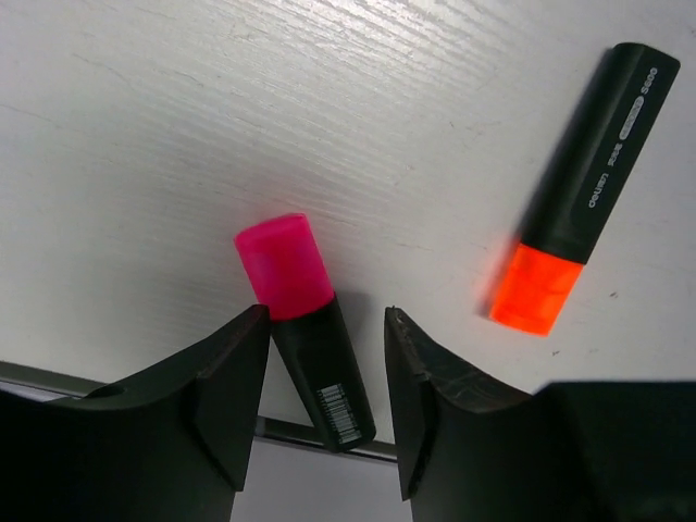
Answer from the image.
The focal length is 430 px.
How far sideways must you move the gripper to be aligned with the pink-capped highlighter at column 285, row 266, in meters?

0.013 left

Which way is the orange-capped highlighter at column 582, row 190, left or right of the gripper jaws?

right

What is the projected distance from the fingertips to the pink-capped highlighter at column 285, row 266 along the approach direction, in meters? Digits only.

0.009

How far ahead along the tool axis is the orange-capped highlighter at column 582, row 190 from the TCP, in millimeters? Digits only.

33

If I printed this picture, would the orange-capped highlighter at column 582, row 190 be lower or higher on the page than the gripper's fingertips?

higher

